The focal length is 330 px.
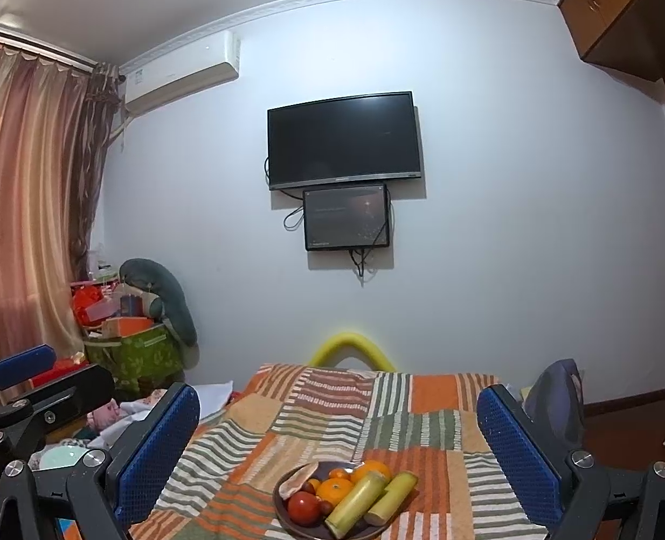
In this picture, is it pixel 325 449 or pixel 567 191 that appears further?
pixel 567 191

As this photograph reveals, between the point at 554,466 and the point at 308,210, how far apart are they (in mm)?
1530

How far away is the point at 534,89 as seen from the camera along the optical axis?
1323 millimetres

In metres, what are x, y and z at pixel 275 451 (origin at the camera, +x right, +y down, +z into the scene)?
(-0.115, 0.357, 0.584)

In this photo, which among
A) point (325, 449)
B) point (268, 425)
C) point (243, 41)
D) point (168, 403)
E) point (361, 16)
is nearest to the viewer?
point (168, 403)

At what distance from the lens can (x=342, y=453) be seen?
23.03 inches

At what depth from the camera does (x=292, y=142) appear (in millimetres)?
1541

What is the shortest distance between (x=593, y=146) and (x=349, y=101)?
1.306 meters

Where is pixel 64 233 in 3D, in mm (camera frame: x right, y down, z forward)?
(-1678, -267, 1592)

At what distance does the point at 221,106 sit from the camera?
1705 millimetres

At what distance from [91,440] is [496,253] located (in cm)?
182.3

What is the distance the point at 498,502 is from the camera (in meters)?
0.378

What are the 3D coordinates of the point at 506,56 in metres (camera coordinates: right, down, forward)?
(0.920, -1.173, 1.339)

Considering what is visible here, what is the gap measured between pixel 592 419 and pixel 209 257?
7.759 feet

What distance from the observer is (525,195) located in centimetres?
138.8

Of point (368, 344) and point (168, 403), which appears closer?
point (168, 403)

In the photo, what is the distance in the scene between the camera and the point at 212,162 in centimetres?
173.3

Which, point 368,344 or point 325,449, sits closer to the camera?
point 325,449

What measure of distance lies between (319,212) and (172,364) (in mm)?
1187

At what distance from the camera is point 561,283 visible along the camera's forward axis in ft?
4.490

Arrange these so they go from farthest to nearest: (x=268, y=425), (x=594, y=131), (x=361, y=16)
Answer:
(x=361, y=16)
(x=594, y=131)
(x=268, y=425)

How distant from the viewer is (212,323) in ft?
5.855

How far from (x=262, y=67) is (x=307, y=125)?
1.819 feet
